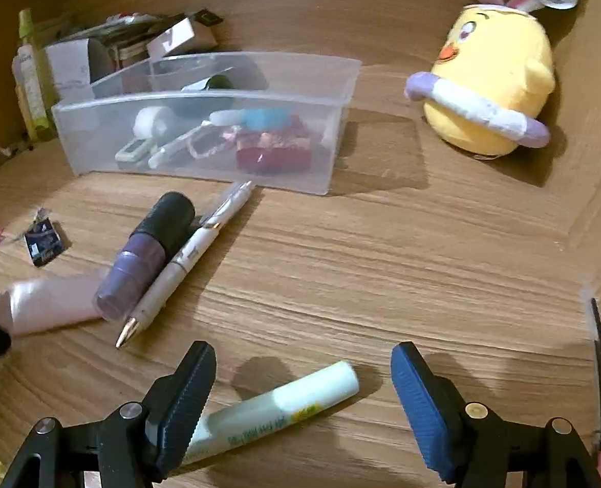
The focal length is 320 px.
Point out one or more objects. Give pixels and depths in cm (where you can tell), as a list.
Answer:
- purple bottle (149,252): 15.3 cm
- clear bin (333,134)
- pale green marker (272,413): 10.4 cm
- yellow bunny plush (492,78): 21.5 cm
- white pen (190,262): 16.8 cm

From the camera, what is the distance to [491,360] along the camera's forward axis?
0.438 ft

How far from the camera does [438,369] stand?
5.18 inches

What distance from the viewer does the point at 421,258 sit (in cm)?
18.6

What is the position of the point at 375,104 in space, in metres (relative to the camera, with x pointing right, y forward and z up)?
(0.100, 0.390, 0.189)

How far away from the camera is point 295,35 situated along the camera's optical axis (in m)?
0.368

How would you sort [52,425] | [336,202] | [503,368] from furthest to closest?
[336,202] → [503,368] → [52,425]

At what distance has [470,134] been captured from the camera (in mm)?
258

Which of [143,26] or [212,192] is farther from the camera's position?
[143,26]

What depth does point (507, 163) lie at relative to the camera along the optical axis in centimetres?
30.2

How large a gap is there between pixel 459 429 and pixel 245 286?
0.128 m

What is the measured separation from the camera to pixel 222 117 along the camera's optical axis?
0.642 ft

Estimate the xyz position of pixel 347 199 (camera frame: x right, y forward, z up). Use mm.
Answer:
(34, 226, 32)

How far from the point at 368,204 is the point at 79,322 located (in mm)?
204

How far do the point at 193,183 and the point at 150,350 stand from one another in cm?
14.5

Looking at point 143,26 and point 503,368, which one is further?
point 143,26

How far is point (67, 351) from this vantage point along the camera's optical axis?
0.130 m

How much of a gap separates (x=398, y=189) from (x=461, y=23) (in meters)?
0.207
